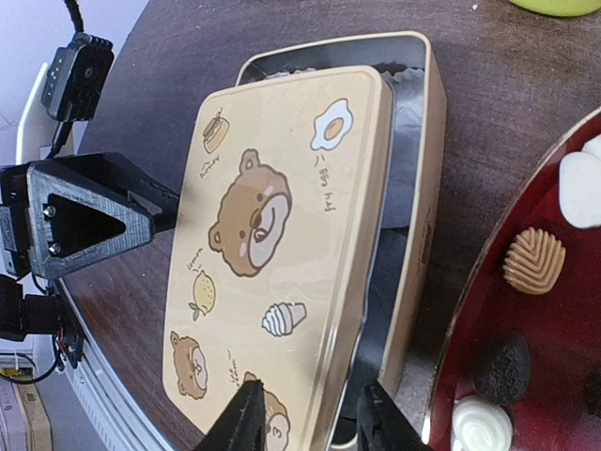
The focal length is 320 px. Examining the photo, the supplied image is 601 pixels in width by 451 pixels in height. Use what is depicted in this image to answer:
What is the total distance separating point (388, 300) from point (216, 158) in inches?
4.52

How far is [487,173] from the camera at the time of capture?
0.475ft

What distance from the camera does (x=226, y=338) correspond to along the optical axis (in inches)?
5.50

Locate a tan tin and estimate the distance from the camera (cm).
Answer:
[427, 169], 12.2 cm

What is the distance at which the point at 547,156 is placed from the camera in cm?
10.6

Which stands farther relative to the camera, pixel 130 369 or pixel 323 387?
pixel 130 369

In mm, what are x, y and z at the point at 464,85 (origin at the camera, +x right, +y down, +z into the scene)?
(92, -79, 157)

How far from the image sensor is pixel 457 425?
0.380ft

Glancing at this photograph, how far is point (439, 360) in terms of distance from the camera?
0.117 metres

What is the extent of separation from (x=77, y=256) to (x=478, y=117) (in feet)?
0.769

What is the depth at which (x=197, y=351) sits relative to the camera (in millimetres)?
152

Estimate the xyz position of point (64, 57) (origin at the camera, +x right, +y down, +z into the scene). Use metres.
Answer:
(-0.139, -0.095, 0.129)

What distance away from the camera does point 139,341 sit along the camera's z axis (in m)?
0.271

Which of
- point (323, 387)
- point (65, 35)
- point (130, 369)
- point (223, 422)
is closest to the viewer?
point (223, 422)

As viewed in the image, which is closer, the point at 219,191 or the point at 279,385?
the point at 279,385

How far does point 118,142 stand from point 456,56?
402 millimetres

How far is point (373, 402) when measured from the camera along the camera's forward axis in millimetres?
75

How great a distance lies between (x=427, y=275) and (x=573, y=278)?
7.6 cm
